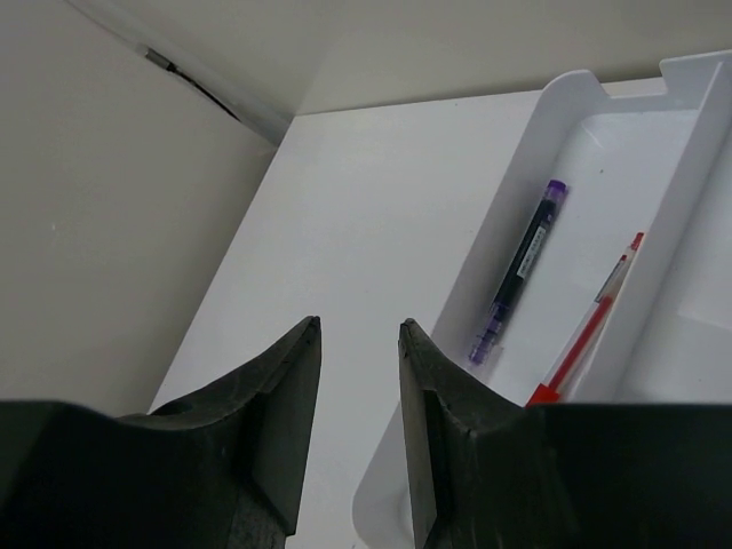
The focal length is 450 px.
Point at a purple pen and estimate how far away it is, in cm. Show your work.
Position in the image: (509, 292)
Edges: (475, 364), (561, 182)
Size in the image = √((561 - 475)² + (364 - 182)²) = 201 px
True size ≈ 11.0 cm
Depth = focal length × true size / size in the image = 450 × 11.0 / 201 = 24.6 cm
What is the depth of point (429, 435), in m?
0.07
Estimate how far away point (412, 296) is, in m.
0.30
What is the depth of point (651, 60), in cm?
23.0
